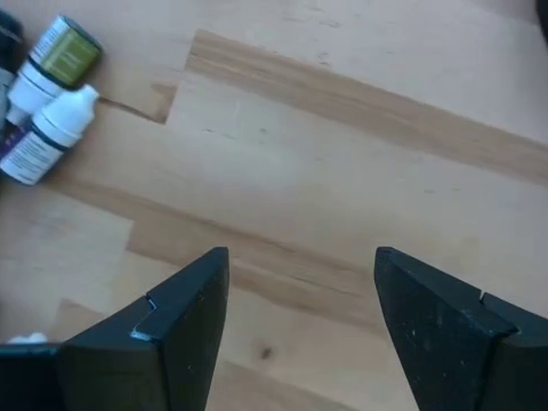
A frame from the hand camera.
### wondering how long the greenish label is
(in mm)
20

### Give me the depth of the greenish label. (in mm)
147

